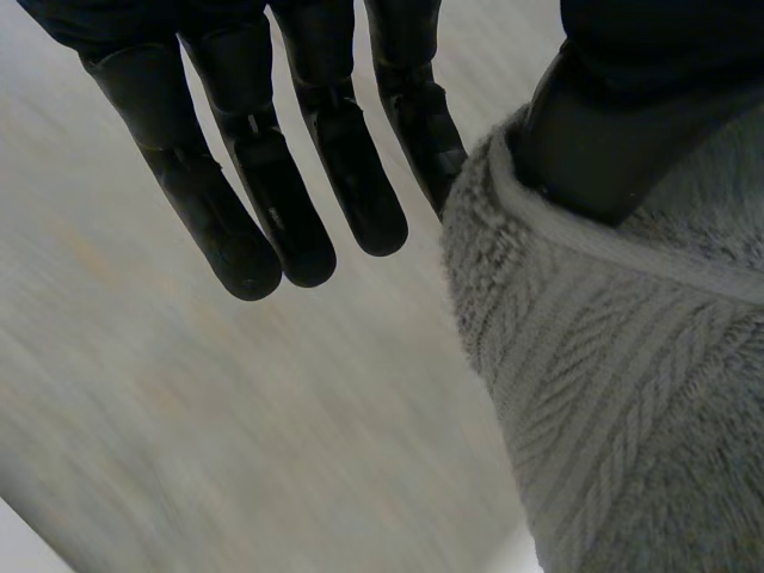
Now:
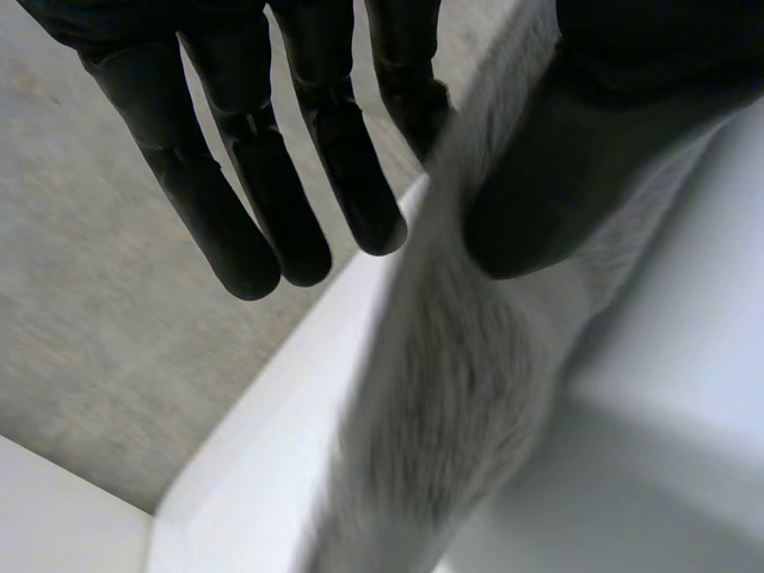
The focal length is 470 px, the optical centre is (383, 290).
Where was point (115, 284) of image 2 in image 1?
[309, 503]
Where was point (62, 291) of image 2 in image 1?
[259, 508]
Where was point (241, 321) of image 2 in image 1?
[432, 551]
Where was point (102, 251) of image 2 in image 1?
[300, 466]
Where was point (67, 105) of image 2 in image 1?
[288, 320]
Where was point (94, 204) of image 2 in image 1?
[300, 417]
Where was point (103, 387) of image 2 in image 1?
out of view
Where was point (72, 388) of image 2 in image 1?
out of view
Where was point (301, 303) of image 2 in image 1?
[498, 533]
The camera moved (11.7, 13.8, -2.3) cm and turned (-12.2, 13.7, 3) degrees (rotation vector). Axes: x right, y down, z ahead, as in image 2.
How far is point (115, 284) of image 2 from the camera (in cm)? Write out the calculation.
In image 1: (309, 503)
Lens distortion: small
Corrected for the turn = (309, 503) rotated by (12.2, -13.7, -3) degrees = (206, 407)
Disparity in y = 407 − 284 = 123 px
Pixels from centre = 407 − 290 = 117 px
Depth = (focal length × move down − pixels from centre × move ahead) ÷ disparity = (470 × 13.8 − 117 × (-2.3)) ÷ 123 = (6486 − (-269.1)) ÷ 123 = 6755.1 ÷ 123 = 54.9 cm
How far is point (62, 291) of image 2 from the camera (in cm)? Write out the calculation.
In image 1: (259, 508)
Lens distortion: small
Corrected for the turn = (259, 508) rotated by (12.2, -13.7, -3) degrees = (153, 418)
Disparity in y = 418 − 291 = 127 px
Pixels from centre = 418 − 290 = 128 px
Depth = (focal length × move down − pixels from centre × move ahead) ÷ disparity = (470 × 13.8 − 128 × (-2.3)) ÷ 127 = (6486 − (-294.4)) ÷ 127 = 6780.4 ÷ 127 = 53.4 cm
